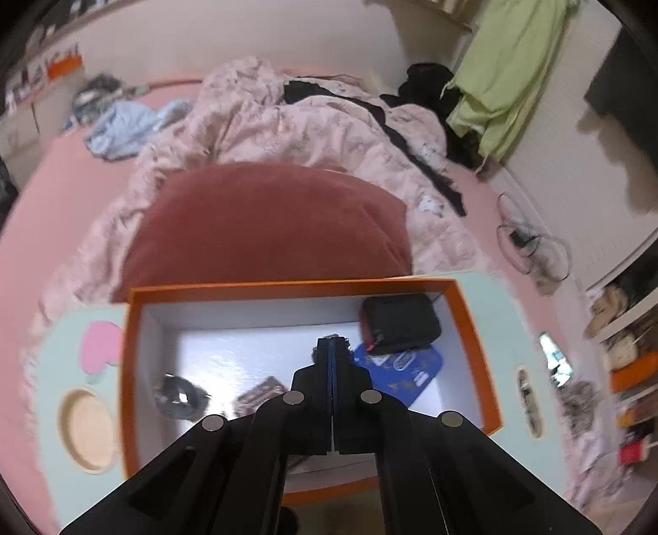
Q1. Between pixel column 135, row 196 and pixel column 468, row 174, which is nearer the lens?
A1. pixel column 135, row 196

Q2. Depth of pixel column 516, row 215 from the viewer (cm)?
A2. 70.7 cm

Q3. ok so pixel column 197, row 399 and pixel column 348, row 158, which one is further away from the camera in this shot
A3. pixel column 348, row 158

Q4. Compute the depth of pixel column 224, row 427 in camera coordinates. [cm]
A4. 6.7 cm

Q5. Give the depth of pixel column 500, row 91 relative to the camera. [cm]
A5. 53.1 cm

